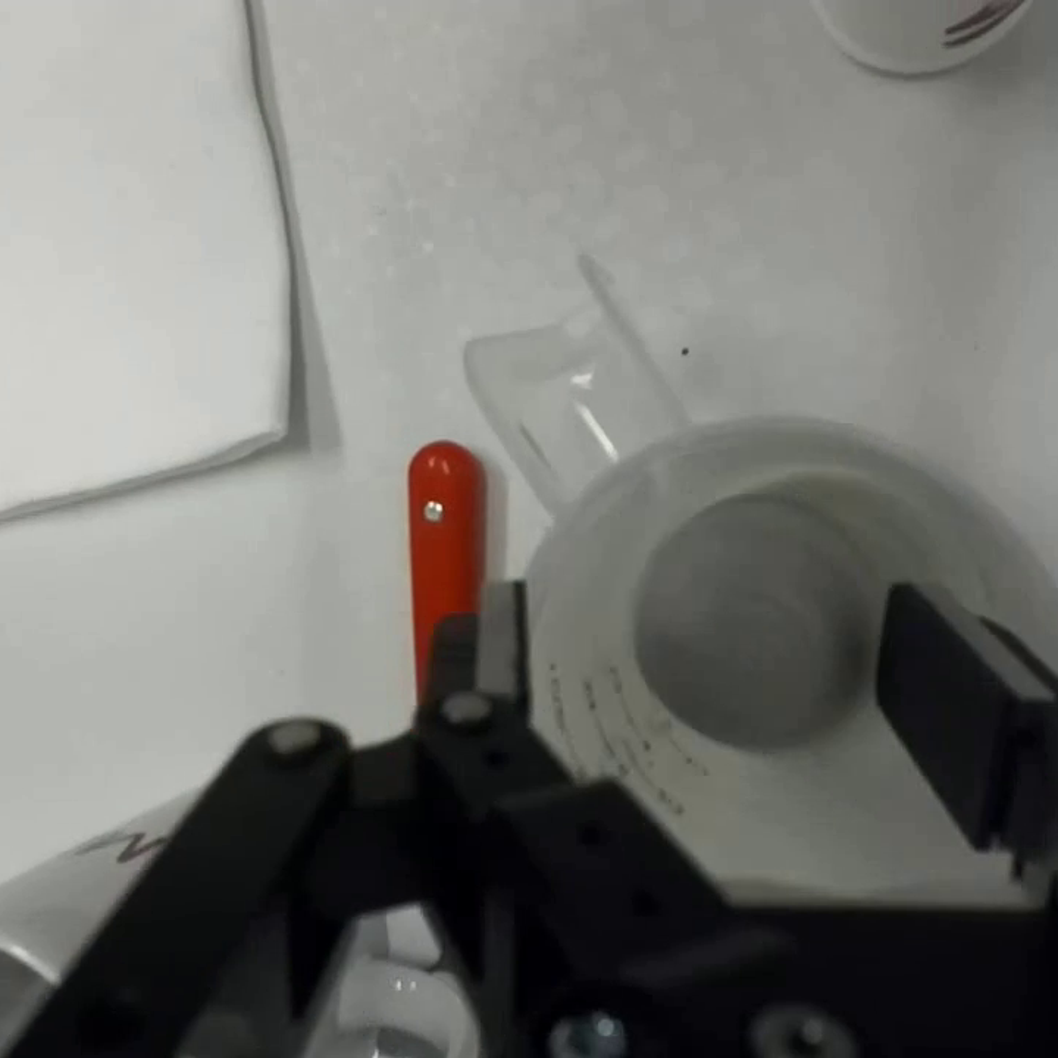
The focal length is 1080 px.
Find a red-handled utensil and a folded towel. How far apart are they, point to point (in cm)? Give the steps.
Red-handled utensil: pixel (447, 545), depth ≈ 26.1 cm
Folded towel: pixel (5, 293), depth ≈ 31.3 cm
Offset across the image ≈ 15.0 cm
Depth offset = 31.3 − 26.1 = 5.2 cm
Total distance = √(offset across the image² + depth offset²) = √(15.0² + 5.2²) = 15.9 cm
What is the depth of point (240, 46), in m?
0.282
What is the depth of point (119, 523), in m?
0.311
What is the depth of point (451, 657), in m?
0.144
